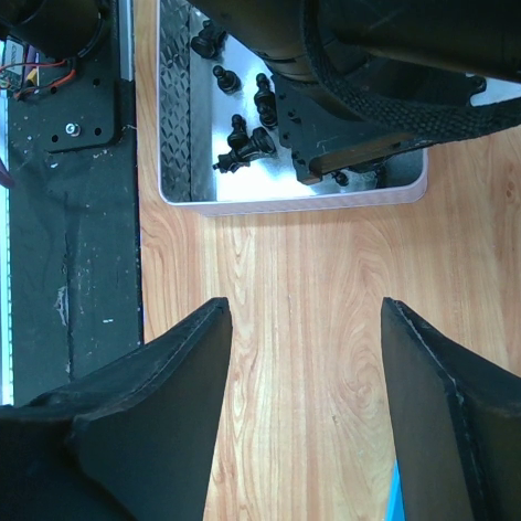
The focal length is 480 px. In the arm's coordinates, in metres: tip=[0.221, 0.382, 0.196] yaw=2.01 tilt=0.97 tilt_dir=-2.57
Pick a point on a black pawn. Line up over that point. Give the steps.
Black pawn: at (263, 100)
Where the gripper would land: (352, 299)
Error right in the picture ≈ -0.059 m
Error up in the picture ≈ 0.140 m
Picture right, in the arm's axes = (cos(yaw), sin(yaw)) = (cos(2.01), sin(2.01)) = (-0.425, 0.905)
Picture up, in the arm's axes = (-sin(yaw), cos(yaw)) = (-0.905, -0.425)
Move = error right * picture right + error up * picture up = -0.059 * (-0.425, 0.905) + 0.140 * (-0.905, -0.425) = (-0.102, -0.113) m
New position = tip + move = (0.221, 0.382) + (-0.102, -0.113) = (0.119, 0.269) m
Length of the move = sqrt((-0.102)^2 + (-0.113)^2) = 0.152 m
Lined up before the move (within 0.02 m)? 0.152 >= 0.02, so no
